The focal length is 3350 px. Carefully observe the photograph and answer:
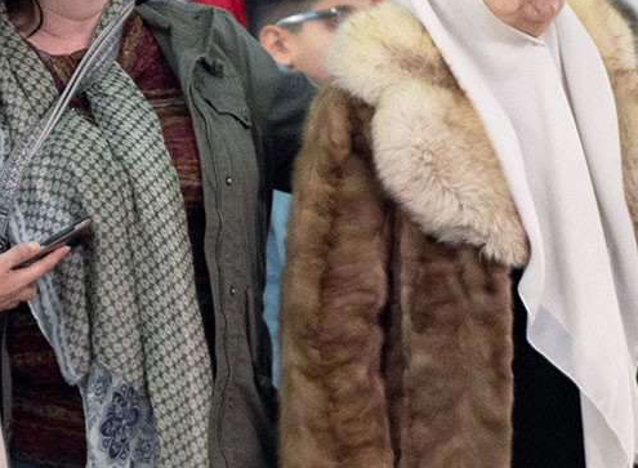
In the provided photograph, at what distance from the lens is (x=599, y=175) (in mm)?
5653

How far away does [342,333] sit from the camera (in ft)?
17.4

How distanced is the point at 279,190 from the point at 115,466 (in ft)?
2.84

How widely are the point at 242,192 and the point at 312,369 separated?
31cm

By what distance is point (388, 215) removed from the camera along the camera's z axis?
5.47 metres

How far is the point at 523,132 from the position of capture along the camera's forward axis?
561cm

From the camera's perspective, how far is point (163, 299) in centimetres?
520

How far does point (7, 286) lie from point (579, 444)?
1156mm

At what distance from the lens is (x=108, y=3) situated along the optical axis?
565 centimetres

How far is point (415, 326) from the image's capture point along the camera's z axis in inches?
210

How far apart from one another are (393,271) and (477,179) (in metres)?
0.22

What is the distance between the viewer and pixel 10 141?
5.28 m

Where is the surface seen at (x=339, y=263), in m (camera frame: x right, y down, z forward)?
(0.03, 0.05, 5.37)

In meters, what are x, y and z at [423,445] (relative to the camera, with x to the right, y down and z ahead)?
(0.17, 0.34, 5.32)

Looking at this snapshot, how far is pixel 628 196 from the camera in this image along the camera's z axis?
226 inches

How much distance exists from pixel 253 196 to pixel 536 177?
0.49 metres

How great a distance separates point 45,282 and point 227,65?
616 mm

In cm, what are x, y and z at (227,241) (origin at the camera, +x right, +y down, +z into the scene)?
(-14, 1, 529)
